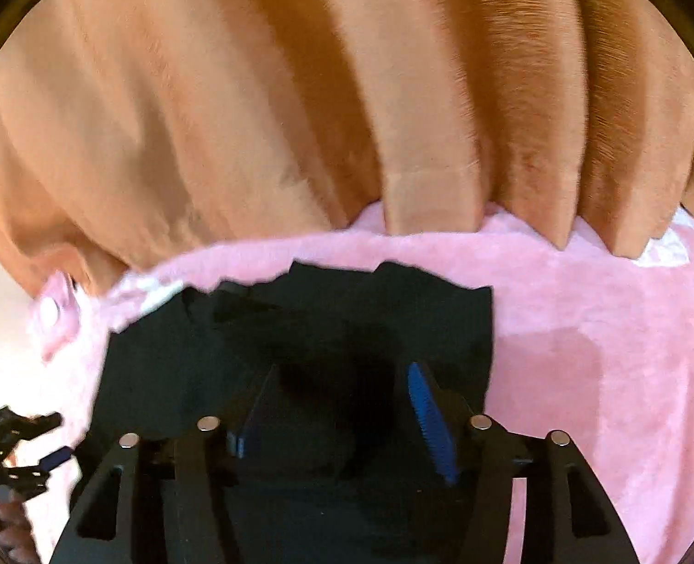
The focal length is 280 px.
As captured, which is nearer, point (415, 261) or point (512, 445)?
point (512, 445)

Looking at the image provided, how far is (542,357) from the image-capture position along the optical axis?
6.70 inches

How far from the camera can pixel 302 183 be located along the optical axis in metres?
0.26

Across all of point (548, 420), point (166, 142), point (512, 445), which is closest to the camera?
point (512, 445)

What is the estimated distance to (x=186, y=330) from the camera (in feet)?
0.84

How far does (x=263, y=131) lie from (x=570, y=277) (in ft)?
0.99

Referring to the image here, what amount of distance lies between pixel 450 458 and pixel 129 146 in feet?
1.21

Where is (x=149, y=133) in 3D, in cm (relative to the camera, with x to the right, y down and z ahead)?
(-20.7, -16.1, 21.9)

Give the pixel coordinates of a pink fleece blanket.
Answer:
(595, 356)

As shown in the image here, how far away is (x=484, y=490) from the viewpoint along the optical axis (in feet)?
0.16

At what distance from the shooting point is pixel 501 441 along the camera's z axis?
6.4cm

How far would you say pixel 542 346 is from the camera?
0.17m

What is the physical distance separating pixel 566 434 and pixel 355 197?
0.28 meters

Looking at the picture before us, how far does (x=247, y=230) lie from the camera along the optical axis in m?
0.32

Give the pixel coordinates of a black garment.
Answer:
[296, 338]

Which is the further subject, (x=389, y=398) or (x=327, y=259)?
(x=327, y=259)

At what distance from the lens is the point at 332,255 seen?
0.28 m

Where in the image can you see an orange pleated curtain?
(296,117)

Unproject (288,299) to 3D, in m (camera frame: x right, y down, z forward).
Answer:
(-0.051, 0.015, 0.249)

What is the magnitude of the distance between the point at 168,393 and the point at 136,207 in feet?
0.76
